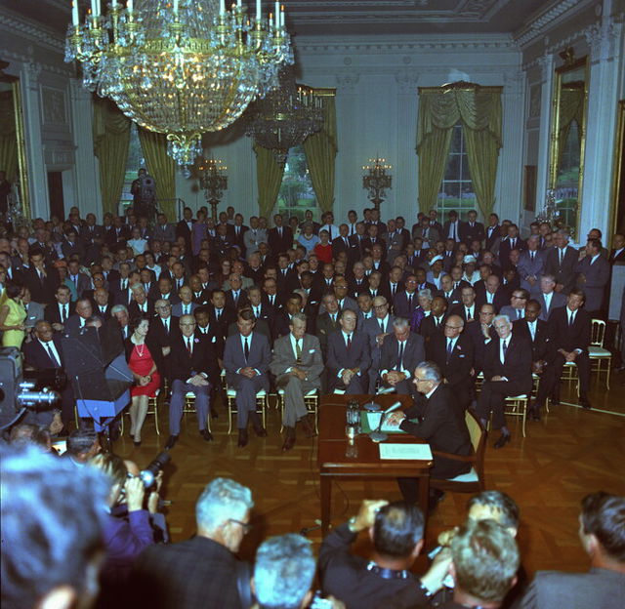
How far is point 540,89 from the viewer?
1277 cm

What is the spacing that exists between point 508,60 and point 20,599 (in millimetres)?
15201

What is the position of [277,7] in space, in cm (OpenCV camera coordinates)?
(-28, -237, 508)

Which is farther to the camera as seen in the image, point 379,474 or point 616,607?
point 379,474

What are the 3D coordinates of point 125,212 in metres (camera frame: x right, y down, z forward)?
(-4.10, -2.02, 13.98)

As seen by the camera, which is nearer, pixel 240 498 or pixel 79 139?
pixel 240 498

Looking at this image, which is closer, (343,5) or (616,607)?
(616,607)

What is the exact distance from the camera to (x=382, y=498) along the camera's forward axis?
5352mm

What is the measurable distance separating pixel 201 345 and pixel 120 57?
3.03 m

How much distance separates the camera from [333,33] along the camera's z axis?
1378cm

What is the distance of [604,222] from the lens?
9625mm

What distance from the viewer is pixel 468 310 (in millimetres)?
7734

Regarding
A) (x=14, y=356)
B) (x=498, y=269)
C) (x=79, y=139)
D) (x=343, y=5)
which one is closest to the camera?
(x=14, y=356)

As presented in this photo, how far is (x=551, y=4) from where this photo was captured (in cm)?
1107

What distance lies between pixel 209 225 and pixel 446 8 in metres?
6.07

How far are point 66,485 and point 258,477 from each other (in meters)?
4.94

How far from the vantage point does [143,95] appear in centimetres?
508

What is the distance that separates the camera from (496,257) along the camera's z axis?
37.0ft

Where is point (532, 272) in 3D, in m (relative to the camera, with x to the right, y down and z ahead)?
(3.32, -0.48, 9.62)

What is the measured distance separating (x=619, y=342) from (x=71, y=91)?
1195cm

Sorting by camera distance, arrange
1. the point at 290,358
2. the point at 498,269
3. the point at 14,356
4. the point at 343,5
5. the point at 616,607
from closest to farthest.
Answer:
the point at 616,607 → the point at 14,356 → the point at 290,358 → the point at 498,269 → the point at 343,5

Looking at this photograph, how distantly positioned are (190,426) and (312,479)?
1810 millimetres

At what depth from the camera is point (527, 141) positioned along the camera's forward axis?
45.5ft
